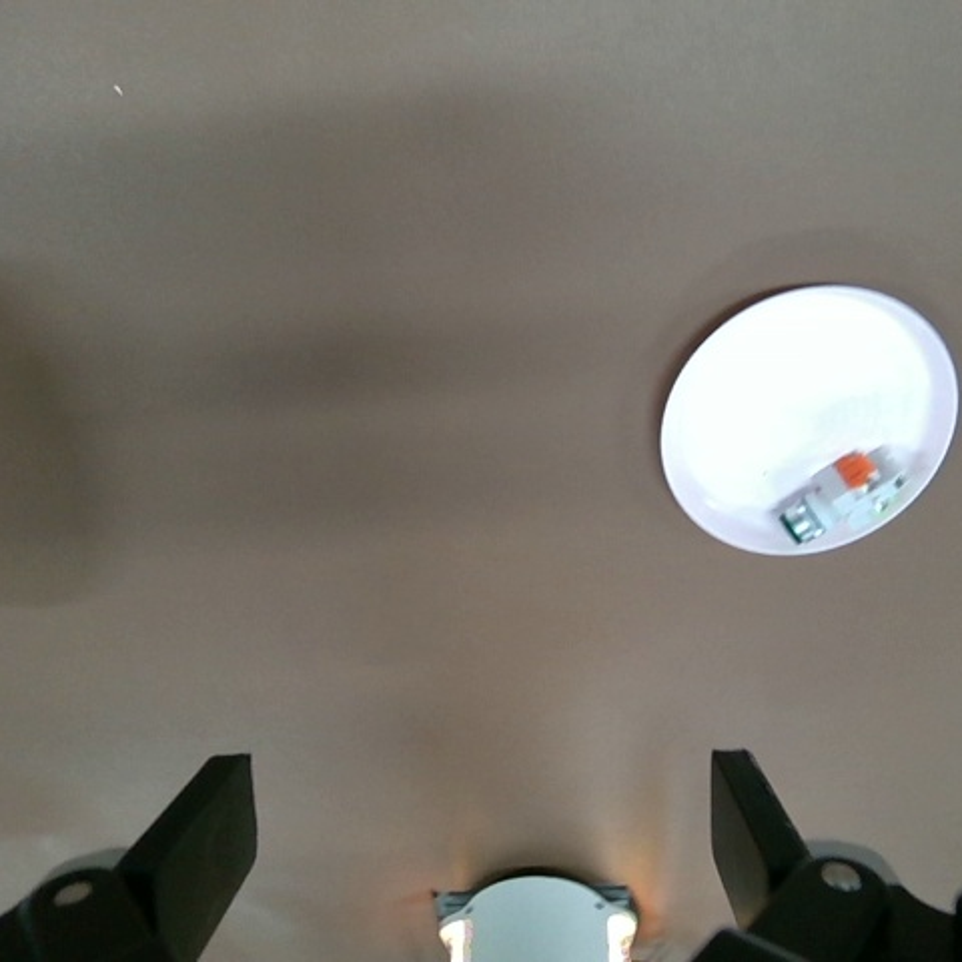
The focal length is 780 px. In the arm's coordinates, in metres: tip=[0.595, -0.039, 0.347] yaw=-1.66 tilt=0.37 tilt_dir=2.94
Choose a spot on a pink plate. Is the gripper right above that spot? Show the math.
Pink plate: at (790, 391)
Spot straight below the gripper: (534, 314)
Gap right in the image ≈ 0.162 m
Gap up in the image ≈ -0.048 m
Image right, in the arm's axes = (cos(yaw), sin(yaw)) = (cos(-1.66), sin(-1.66)) = (-0.089, -0.996)
Image up, in the arm's axes = (-sin(yaw), cos(yaw)) = (0.996, -0.089)
Move = gap right * image right + gap up * image up = 0.162 * (-0.089, -0.996) + (-0.048) * (0.996, -0.089) = (-0.062, -0.157) m
Target = tip + move = (0.595, -0.039) + (-0.062, -0.157) = (0.533, -0.196) m
Distance to move = sqrt((-0.062)^2 + (-0.157)^2) = 0.169 m
Lined up (within 0.02 m)? 0.169 >= 0.02, so no
